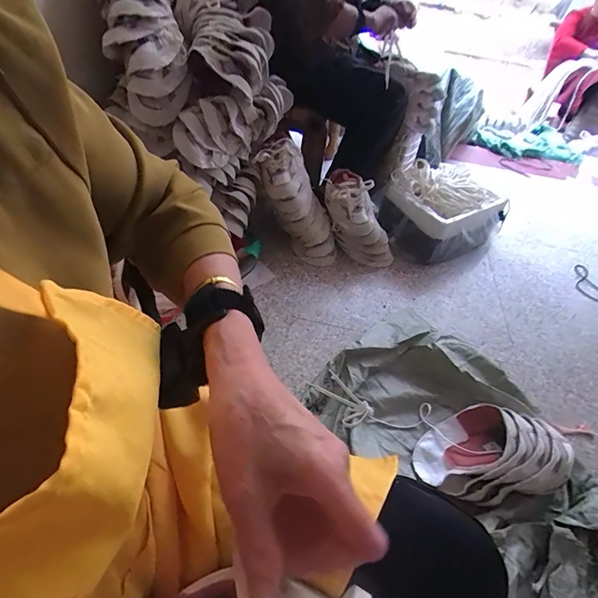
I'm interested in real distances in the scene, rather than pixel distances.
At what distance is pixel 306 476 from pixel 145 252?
0.705ft

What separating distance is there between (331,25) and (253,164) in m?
0.354

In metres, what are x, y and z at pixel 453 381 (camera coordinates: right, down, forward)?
(0.307, 0.164, 0.745)

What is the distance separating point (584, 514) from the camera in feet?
1.917

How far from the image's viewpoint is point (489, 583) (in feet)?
1.493

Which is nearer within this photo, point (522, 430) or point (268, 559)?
point (268, 559)

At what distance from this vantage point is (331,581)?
0.227m

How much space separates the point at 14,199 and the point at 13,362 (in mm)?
81

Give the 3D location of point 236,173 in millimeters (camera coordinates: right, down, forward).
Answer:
(-147, -295, 887)

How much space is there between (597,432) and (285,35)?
3.607ft

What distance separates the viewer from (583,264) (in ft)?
3.344

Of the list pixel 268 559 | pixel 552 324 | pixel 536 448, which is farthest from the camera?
pixel 552 324

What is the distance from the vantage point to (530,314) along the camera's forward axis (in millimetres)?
906

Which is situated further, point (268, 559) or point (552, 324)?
point (552, 324)

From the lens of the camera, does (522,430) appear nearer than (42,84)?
No

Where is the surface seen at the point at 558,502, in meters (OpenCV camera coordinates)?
(0.429, 0.336, 0.620)

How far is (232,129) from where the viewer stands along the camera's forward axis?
76.7 cm

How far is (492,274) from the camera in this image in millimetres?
973

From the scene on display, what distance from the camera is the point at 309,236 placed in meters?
0.946

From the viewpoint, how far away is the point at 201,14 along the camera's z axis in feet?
2.507

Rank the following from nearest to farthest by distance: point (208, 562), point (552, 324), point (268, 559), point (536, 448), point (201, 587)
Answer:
point (268, 559), point (201, 587), point (208, 562), point (536, 448), point (552, 324)

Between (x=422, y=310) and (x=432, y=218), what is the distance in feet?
0.725

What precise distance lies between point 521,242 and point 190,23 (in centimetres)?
99.0
